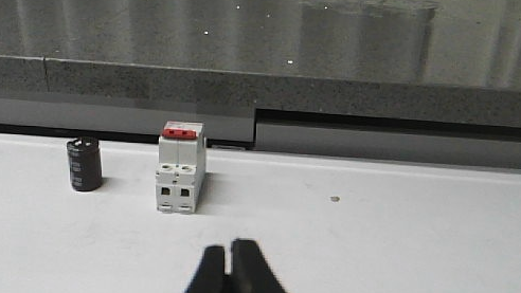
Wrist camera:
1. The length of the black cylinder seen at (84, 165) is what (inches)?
2.0
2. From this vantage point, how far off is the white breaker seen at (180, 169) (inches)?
18.3
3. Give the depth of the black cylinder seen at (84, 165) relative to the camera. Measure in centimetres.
49.0
